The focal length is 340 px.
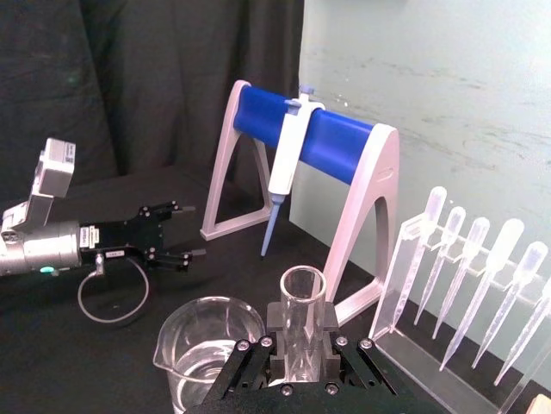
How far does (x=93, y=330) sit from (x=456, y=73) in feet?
2.457

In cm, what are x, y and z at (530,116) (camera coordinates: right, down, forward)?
(44.1, -15.6, 57.9)

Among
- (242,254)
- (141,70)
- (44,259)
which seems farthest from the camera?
(141,70)

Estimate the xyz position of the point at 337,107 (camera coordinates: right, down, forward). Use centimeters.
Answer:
(16.5, -26.2, 88.7)

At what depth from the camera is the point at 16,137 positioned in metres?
0.666

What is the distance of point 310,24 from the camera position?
87.2cm

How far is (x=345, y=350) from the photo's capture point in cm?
13.4

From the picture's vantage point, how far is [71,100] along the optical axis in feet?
2.257

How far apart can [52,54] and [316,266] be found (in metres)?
0.630

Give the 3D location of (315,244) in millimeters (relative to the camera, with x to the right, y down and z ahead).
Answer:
(76, 69, 640)

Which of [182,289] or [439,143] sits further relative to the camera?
[439,143]

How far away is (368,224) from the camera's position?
928 millimetres

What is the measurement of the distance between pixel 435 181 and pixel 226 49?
1.889 ft

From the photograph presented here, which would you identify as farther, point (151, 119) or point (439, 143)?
point (151, 119)

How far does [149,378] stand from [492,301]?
68.1 centimetres

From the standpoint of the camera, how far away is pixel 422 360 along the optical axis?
1.398ft

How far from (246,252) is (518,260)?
1.756 feet

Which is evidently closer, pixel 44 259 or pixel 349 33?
pixel 44 259

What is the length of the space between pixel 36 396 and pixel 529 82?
827 mm

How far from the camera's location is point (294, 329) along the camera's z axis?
5.42 inches

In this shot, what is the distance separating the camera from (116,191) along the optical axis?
2.522 ft

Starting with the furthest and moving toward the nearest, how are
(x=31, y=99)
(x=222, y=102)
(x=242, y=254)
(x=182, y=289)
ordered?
(x=222, y=102) → (x=31, y=99) → (x=242, y=254) → (x=182, y=289)

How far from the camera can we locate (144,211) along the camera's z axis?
1.517ft
